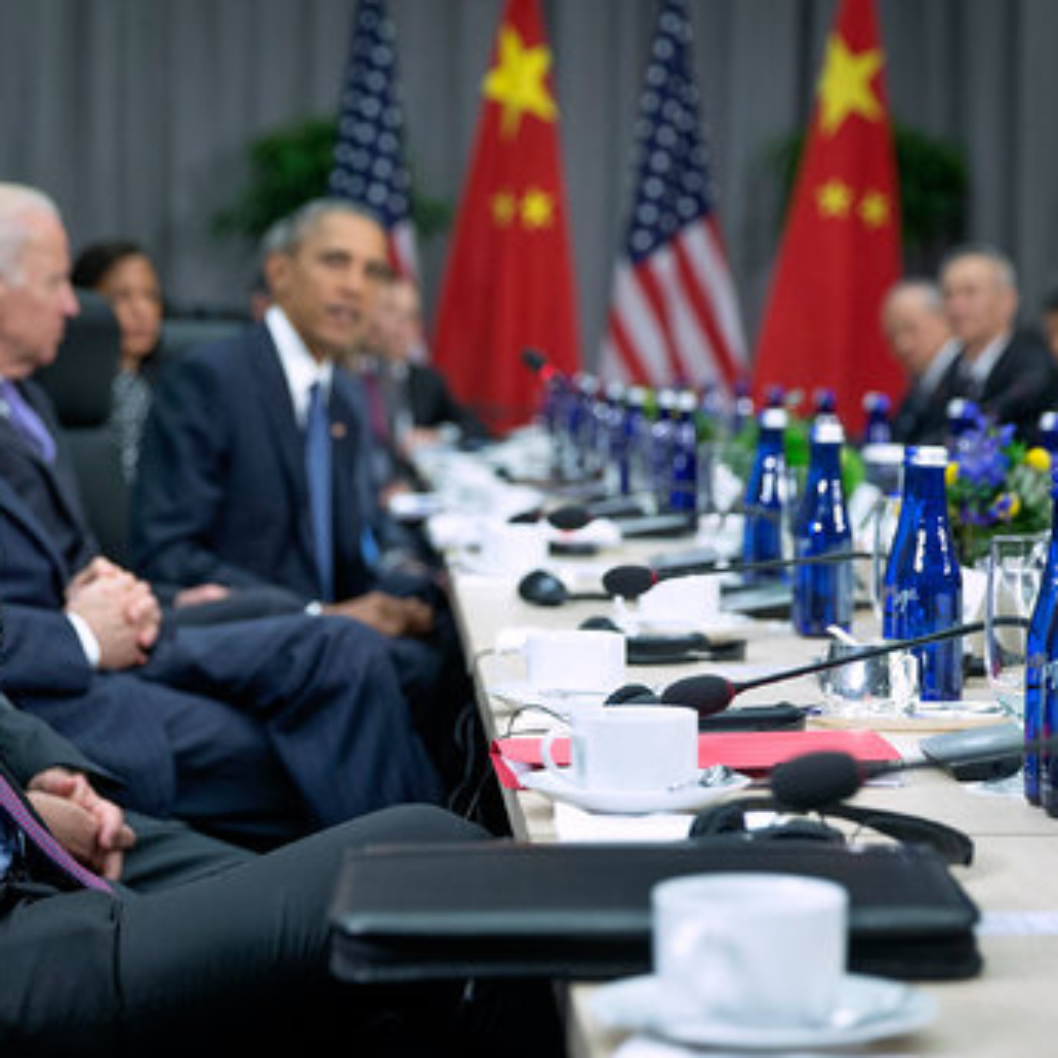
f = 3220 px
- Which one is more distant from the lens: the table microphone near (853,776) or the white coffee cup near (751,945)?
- My answer is the table microphone.
